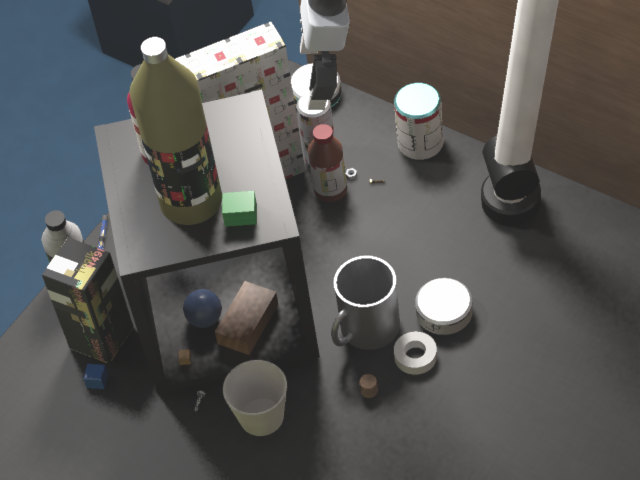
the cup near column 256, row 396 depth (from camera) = 8ft
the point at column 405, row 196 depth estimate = 9ft
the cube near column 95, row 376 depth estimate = 9ft
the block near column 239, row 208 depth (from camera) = 8ft
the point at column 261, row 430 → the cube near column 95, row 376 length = 1ft
